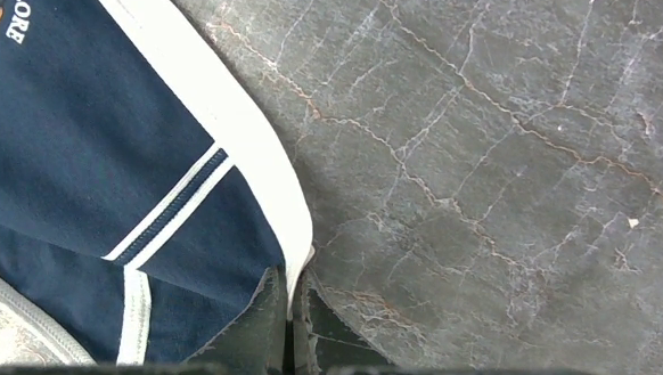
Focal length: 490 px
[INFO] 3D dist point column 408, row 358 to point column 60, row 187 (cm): 12.6
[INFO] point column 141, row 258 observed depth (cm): 15.5
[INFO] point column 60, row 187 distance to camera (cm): 15.2
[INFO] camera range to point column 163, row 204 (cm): 15.2
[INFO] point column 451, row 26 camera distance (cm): 14.8
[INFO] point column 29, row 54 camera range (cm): 14.5
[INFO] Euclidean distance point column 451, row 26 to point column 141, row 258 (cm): 11.8
